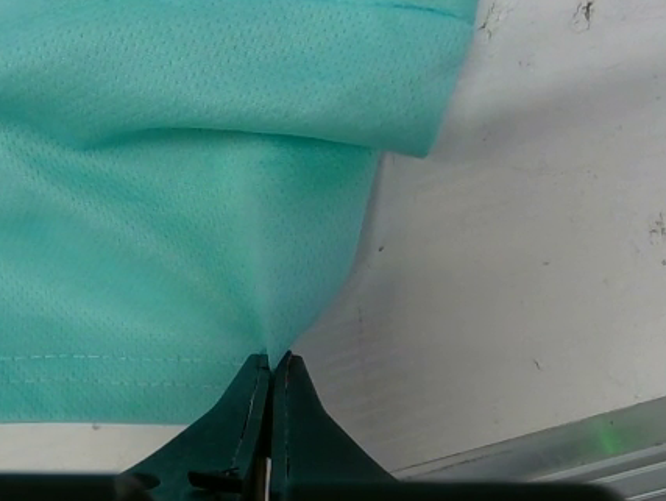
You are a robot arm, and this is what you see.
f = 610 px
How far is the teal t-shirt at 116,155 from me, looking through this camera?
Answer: 0.140 m.
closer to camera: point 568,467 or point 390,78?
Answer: Point 390,78.
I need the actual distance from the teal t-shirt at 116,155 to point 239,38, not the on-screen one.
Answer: 0.038 m.
